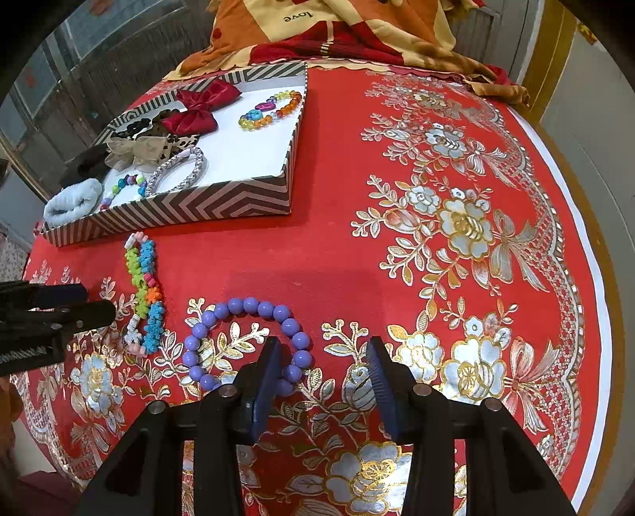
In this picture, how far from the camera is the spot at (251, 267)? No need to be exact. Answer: 15 centimetres
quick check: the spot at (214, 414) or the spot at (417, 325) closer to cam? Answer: The spot at (214, 414)
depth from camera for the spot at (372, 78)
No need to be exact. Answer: 26 centimetres
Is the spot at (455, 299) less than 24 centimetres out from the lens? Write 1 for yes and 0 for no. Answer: 1
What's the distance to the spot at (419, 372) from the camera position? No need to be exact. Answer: 12 centimetres
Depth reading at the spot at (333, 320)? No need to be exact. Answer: 13 centimetres
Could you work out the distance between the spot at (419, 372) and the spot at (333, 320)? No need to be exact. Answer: 6 centimetres
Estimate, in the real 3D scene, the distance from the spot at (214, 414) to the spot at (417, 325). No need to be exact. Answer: 11 centimetres
